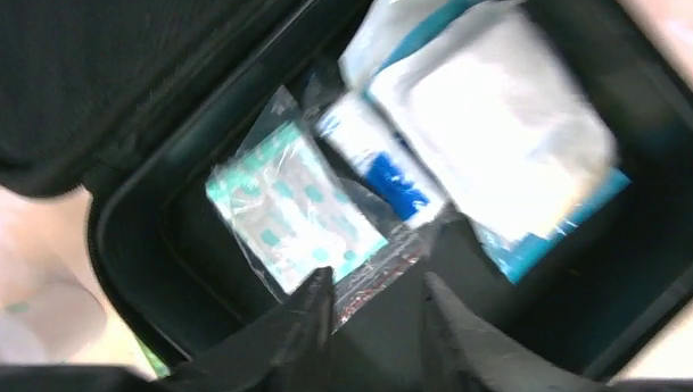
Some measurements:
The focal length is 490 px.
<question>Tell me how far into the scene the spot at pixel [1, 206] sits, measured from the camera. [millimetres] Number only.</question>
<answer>297</answer>
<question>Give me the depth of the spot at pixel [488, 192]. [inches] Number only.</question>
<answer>9.8</answer>
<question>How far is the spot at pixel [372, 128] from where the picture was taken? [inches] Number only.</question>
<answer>10.2</answer>
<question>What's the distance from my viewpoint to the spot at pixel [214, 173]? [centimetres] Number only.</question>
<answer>27.9</answer>
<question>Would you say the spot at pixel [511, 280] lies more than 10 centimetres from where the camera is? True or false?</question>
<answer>True</answer>
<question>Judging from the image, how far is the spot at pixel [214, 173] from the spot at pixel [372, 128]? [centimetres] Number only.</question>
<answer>9.2</answer>
